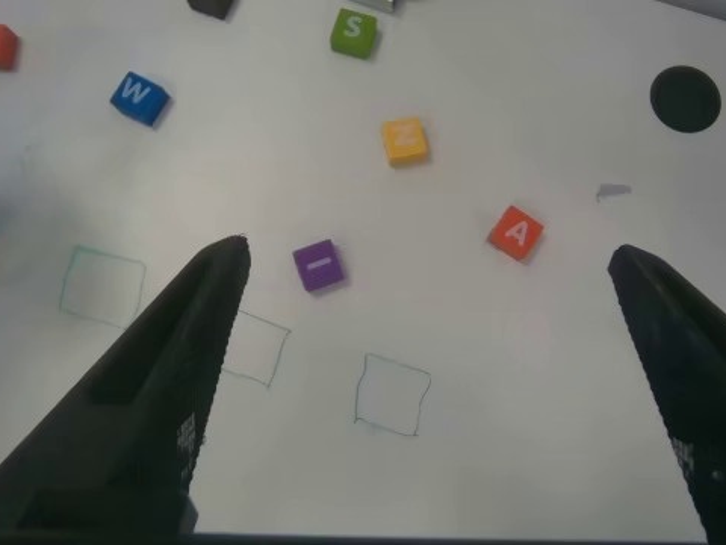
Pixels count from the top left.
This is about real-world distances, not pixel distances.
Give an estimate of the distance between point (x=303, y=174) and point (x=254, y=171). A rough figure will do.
4 centimeters
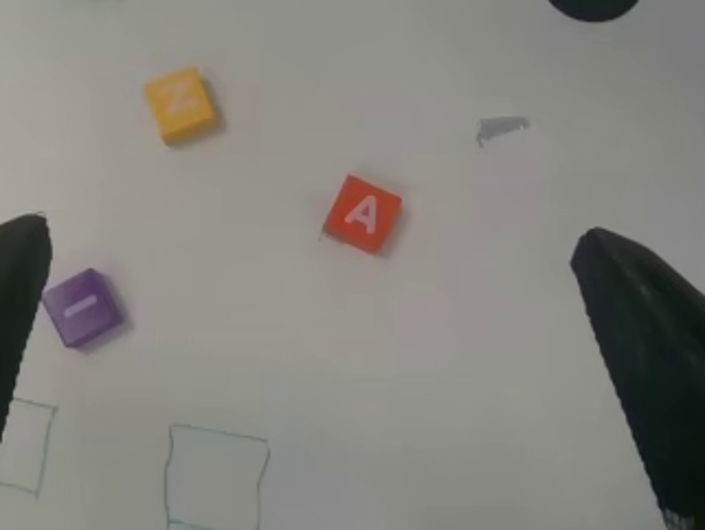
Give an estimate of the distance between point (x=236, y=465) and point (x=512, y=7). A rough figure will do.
28 centimeters
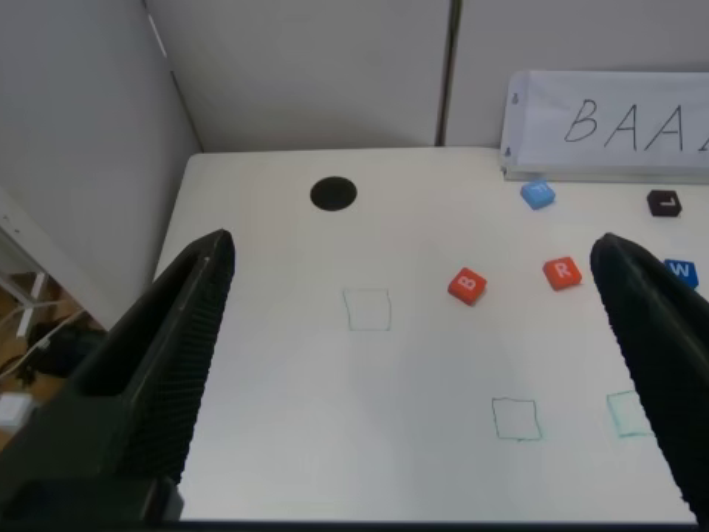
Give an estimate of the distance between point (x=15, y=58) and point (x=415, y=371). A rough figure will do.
42 centimeters
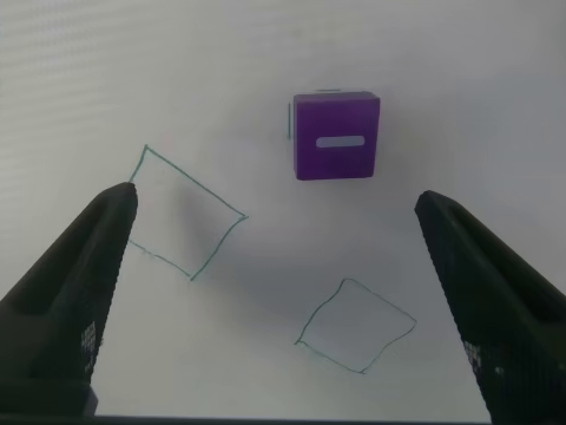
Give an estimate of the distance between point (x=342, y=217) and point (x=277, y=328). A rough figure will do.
7 centimeters
